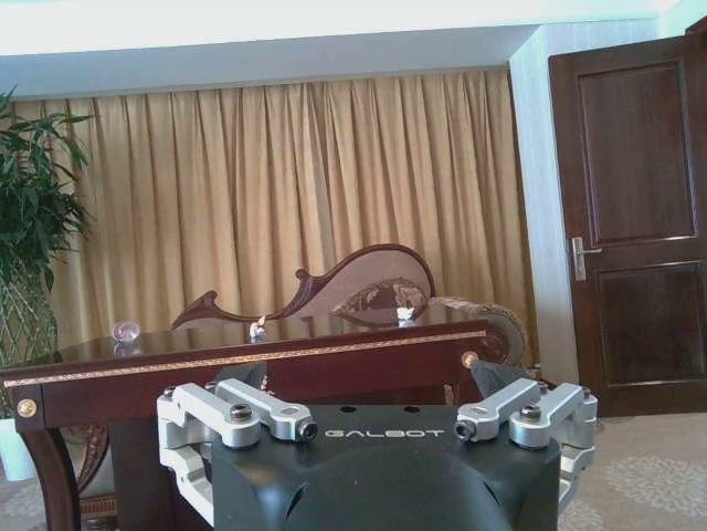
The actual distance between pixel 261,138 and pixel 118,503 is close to 2.5 m.
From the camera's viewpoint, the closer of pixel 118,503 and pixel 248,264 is pixel 118,503.
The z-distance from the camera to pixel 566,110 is 2.4 m.
